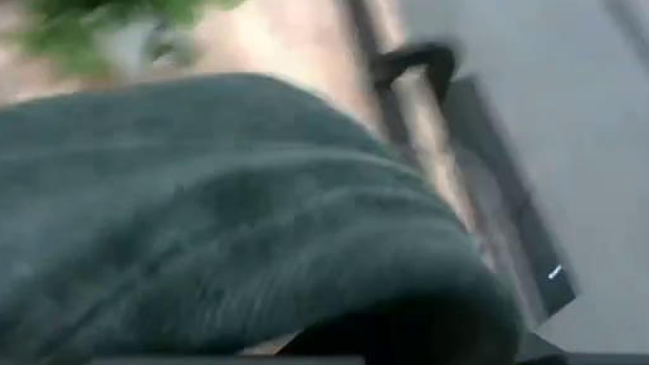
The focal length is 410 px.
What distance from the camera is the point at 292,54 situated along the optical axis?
13.57 inches

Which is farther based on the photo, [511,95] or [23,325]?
[511,95]

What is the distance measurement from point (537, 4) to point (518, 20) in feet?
0.425

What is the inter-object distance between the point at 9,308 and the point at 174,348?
29mm

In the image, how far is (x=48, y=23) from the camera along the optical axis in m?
0.254

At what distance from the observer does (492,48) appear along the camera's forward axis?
4.753ft

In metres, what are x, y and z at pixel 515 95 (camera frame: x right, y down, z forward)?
(0.656, -0.300, 1.365)

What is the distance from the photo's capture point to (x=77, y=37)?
10.03 inches

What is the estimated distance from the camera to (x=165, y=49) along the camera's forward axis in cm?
33.2

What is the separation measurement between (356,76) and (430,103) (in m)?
0.067

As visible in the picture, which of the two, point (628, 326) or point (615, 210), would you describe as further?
point (615, 210)

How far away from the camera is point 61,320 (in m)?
0.071

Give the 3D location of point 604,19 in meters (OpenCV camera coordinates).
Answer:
(1.096, -0.639, 1.531)

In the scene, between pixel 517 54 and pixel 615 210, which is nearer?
pixel 615 210

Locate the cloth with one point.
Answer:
(204, 248)

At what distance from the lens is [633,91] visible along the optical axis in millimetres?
1387

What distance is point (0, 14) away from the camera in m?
0.358

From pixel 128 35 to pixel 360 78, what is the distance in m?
0.165
